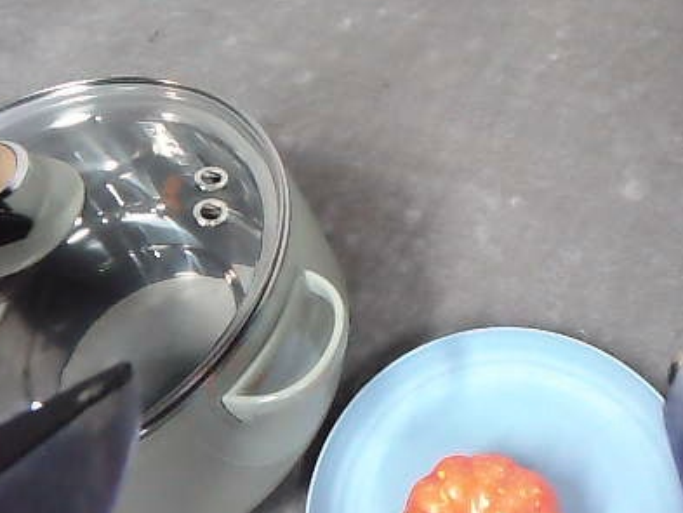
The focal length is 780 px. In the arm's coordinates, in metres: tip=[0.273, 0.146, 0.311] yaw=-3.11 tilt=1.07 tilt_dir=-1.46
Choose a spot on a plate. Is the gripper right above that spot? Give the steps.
Plate: pixel (598, 428)
Spot straight below the gripper: below the picture
Error right in the picture: about 0.068 m
Error up in the picture: about 0.123 m
Picture right, in the arm's axes = (cos(yaw), sin(yaw)) = (cos(-3.11), sin(-3.11)) = (-1.000, -0.032)
Picture up, in the arm's axes = (-sin(yaw), cos(yaw)) = (0.032, -1.000)
Move = error right * picture right + error up * picture up = 0.068 * (-1.000, -0.032) + 0.123 * (0.032, -1.000) = (-0.064, -0.125) m
Target = tip + move = (0.273, 0.146) + (-0.064, -0.125) = (0.209, 0.021) m
Length of the move = sqrt((-0.064)^2 + (-0.125)^2) = 0.140 m
Lined up (within 0.02 m)? 0.140 >= 0.02, so no
